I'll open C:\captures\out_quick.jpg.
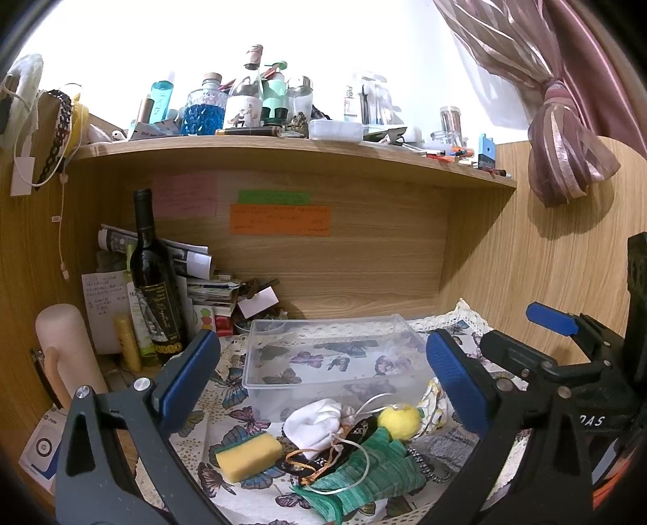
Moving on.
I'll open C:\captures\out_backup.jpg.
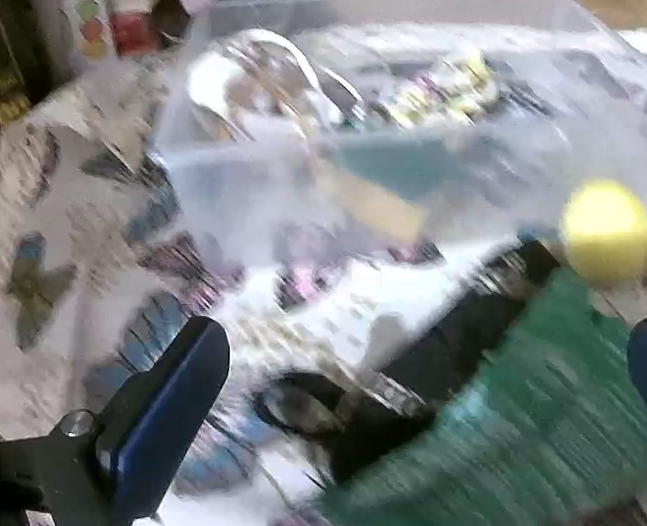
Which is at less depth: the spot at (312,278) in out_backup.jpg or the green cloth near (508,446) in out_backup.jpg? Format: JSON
{"estimate": "green cloth near (508,446) in out_backup.jpg"}
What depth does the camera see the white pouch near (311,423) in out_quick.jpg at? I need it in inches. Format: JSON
{"estimate_in": 7.9}
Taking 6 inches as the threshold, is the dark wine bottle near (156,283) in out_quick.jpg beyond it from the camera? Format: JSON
{"estimate": true}
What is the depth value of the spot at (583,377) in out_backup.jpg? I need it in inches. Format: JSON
{"estimate_in": 5.2}
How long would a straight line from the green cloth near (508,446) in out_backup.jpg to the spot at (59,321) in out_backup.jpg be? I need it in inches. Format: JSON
{"estimate_in": 7.5}
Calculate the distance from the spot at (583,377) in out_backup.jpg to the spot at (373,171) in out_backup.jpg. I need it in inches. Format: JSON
{"estimate_in": 4.3}
